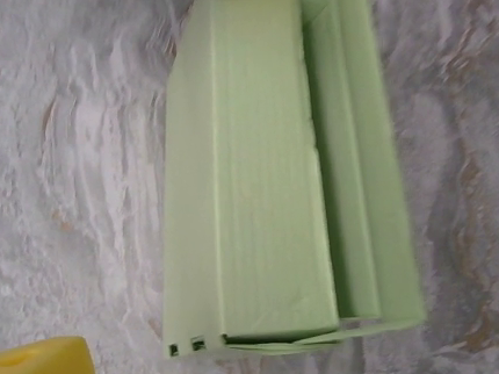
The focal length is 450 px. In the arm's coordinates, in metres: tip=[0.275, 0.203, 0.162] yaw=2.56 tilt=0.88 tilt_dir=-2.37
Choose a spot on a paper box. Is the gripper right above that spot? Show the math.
Paper box: pixel (289, 238)
Going straight down, the gripper lands at: (242, 368)
Offset right in the picture ~ 0.003 m
Offset up in the picture ~ 0.037 m
Picture right, in the arm's axes = (cos(yaw), sin(yaw)) = (cos(2.56), sin(2.56)) = (-0.836, 0.549)
Picture up, in the arm's axes = (-sin(yaw), cos(yaw)) = (-0.549, -0.836)
Move = offset right * picture right + offset up * picture up = 0.003 * (-0.836, 0.549) + 0.037 * (-0.549, -0.836) = (-0.023, -0.029) m
Goal = tip + move = (0.275, 0.203) + (-0.023, -0.029) = (0.252, 0.174) m
Distance to move = sqrt((-0.023)**2 + (-0.029)**2) = 0.037 m
Lined up (within 0.02 m)? 0.037 >= 0.02, so no
